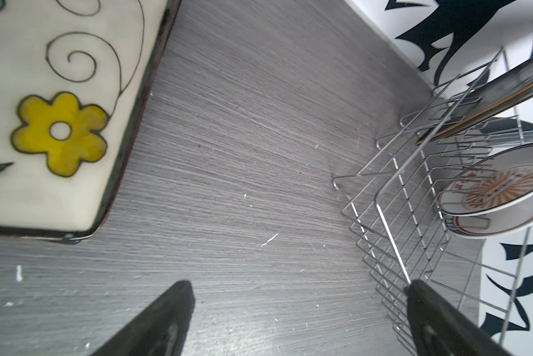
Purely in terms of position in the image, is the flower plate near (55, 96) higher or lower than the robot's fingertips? higher
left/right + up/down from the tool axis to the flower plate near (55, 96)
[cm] 15.7 left, 6.1 up
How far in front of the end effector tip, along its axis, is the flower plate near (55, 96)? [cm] 9.1
